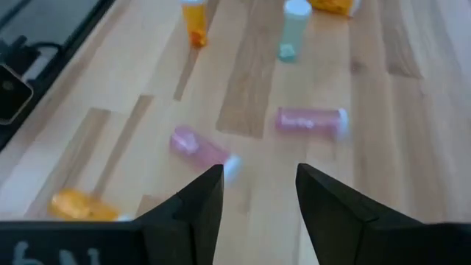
- Fill the blank with left or right so the sentence is incorrect for the camera view: 'The gripper is not to the ___ of the orange bottle near (195, 28).'
= right
- From the camera's view, to sweep the orange bottle near (195, 28) away from the gripper, do you sweep to the right?
= no
